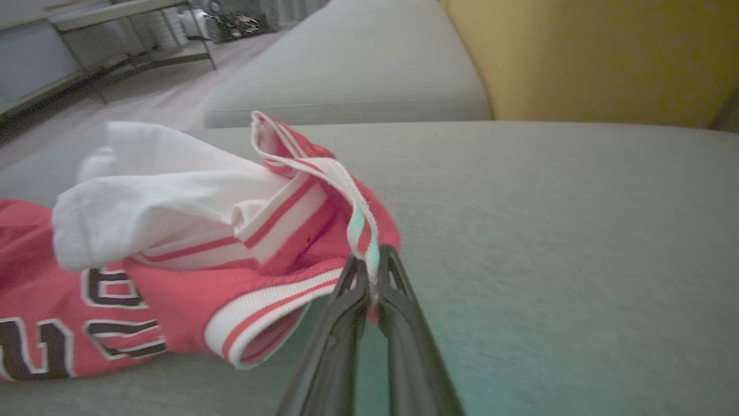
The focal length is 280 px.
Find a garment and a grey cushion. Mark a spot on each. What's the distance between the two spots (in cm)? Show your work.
Garment: pixel (232, 233), depth ≈ 13.5 cm
Grey cushion: pixel (370, 64), depth ≈ 53.8 cm
Gap in the image plane ≈ 32.7 cm
Depth gap = 53.8 - 13.5 = 40.3 cm
Distance = sqrt(gap in the image plane^2 + depth gap^2) = sqrt(32.7^2 + 40.3^2) = 51.9 cm
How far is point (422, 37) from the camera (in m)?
0.66
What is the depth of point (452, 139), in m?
0.28
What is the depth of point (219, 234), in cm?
13.5
